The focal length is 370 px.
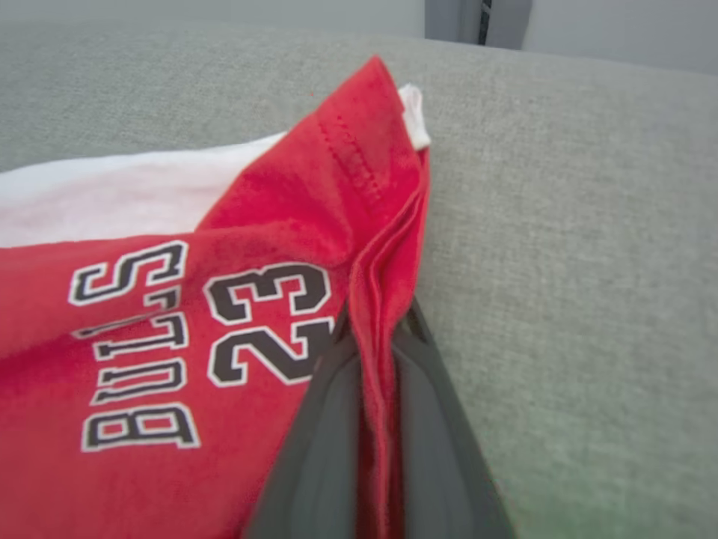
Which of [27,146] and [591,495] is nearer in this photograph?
[591,495]

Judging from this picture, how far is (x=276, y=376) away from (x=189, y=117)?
11.5cm

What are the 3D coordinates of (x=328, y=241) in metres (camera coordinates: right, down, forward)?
(-0.008, -0.008, 0.099)

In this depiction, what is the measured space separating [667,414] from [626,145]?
0.281 feet

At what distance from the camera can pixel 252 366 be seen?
0.296ft

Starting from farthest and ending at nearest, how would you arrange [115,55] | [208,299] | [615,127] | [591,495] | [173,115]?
[115,55] → [173,115] → [615,127] → [208,299] → [591,495]

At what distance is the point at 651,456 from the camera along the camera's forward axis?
0.255 feet

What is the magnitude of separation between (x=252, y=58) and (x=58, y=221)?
105mm

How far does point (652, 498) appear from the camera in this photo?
7.5cm

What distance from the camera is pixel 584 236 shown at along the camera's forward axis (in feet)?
0.34

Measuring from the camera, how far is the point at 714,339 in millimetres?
86

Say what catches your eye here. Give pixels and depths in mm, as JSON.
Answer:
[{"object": "fabric", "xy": [56, 336], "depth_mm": 93}]

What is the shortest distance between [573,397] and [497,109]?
0.329ft

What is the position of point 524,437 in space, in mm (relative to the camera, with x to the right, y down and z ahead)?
(39, 39, 83)

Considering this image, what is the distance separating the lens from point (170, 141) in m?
0.14

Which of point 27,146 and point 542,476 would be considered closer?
point 542,476

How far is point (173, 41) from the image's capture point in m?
0.18

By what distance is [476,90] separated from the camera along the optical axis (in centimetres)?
13.7
